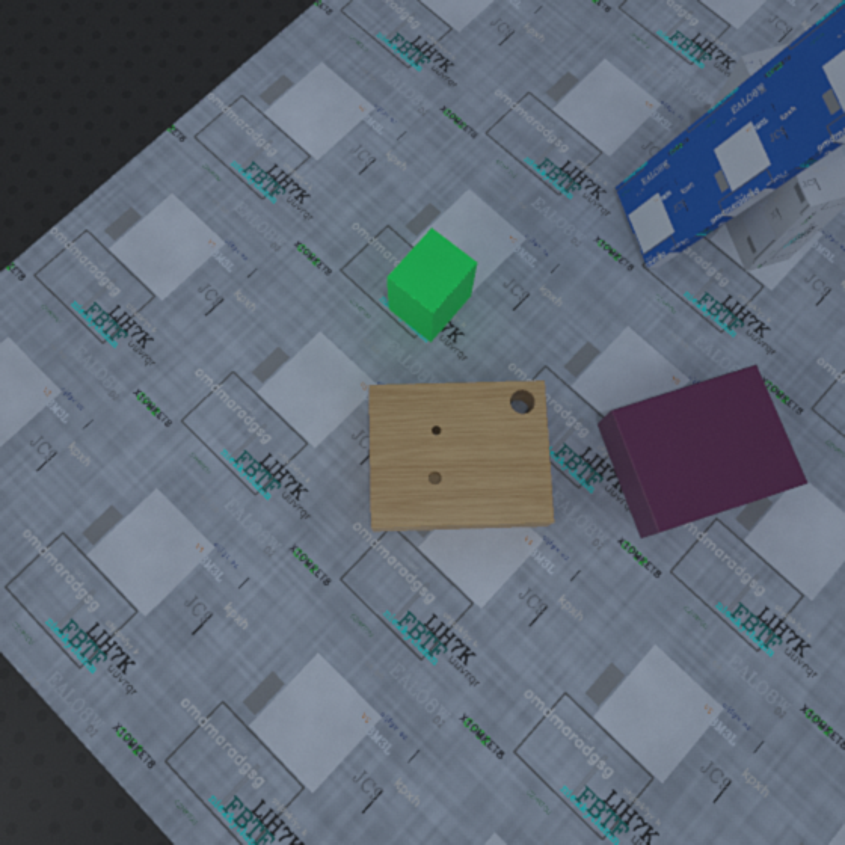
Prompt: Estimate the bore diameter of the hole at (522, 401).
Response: 0.6 inches

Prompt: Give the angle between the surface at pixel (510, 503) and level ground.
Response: 0 degrees

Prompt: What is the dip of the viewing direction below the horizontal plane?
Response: 77 degrees

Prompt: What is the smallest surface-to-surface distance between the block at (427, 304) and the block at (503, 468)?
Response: 1.5 inches

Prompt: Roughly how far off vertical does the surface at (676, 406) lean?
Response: 90 degrees

